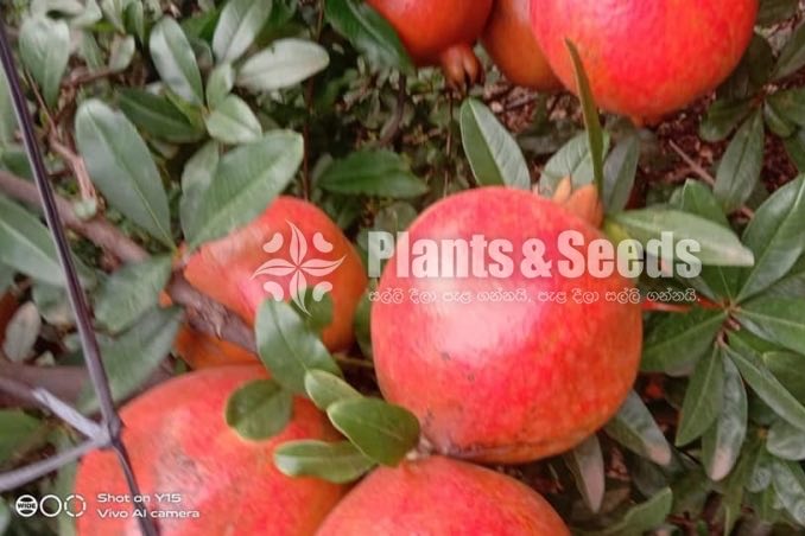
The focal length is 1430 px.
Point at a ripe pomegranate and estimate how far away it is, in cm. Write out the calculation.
Position in the image: (507, 339)
Opposite edges: (431, 206), (569, 448)
Span in the image = sqrt((569 - 431)^2 + (448 - 206)^2) = 279 px
Physical span ≈ 8.5 cm
Depth = focal length * physical span / span in the image = 1430 * 8.5 / 279 = 43.6 cm
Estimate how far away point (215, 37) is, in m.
0.56
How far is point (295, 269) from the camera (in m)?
0.48
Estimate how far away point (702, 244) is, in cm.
47.5
